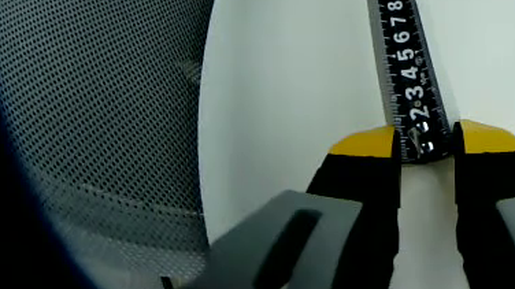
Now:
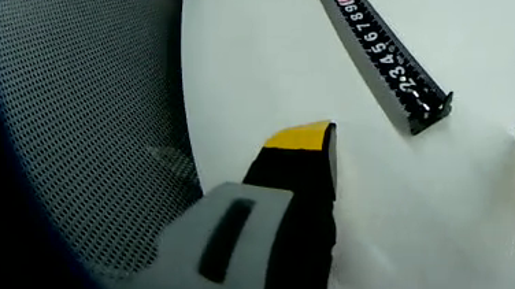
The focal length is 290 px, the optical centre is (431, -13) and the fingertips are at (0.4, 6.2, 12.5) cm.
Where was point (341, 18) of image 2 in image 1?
[376, 3]
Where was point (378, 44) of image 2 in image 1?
[406, 50]
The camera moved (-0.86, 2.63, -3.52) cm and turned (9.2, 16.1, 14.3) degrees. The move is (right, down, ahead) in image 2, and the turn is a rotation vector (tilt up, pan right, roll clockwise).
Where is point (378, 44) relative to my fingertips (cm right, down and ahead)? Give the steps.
Same point in image 1: (406, 50)
Lens distortion: small
Without the rotation = (406, 50) rotated by (-9.2, -16.1, -14.3) degrees = (342, 122)
Disparity in y = 122 - 44 = 78 px
Pixels from centre = 122 - (-13) = 135 px
Depth = (focal length · move down - pixels from centre · move ahead) / disparity = (290 · 2.63 - 135 · (-3.52)) / 78 = (762.7 - (-475.2)) / 78 = 1237.9 / 78 = 15.9 cm
Right of the camera = (x - centre x) · depth / focal length = (378 - 431) · 15.9 / 290 = -2.9 cm
Down from the camera = (y - centre y) · depth / focal length = (44 - (-13)) · 15.9 / 290 = 3.1 cm
From the fingertips = (right, down, depth) - fingertips = (-2.9, 3.1, 15.9) - (0.4, 6.2, 12.5) = (-3.3, -3.1, 3.4) cm
Would closing now pinch that exact spot? no
